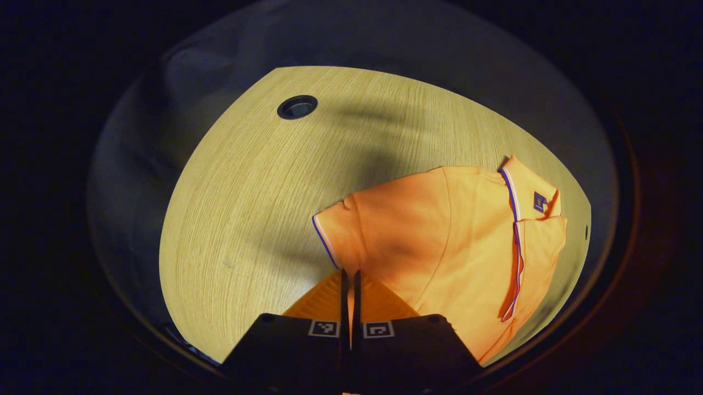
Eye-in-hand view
How far is it from point (358, 134) over to point (257, 154)? Report lengths in centimeters. Number only.

12.6

the depth at point (355, 237)? Report lengths in centimeters. Number only.

15.3

Which one is more distant from the lens: point (478, 275) or point (257, 154)?

point (257, 154)

Estimate depth: point (358, 134). Report lengths in centimeters. Number only.

19.2

Now determine: point (262, 190) or point (456, 264), which is farther from the camera?

point (262, 190)

Please tell me the depth of point (246, 97) as seen from the camera. Report lengths in centimeters. Number only.

22.8

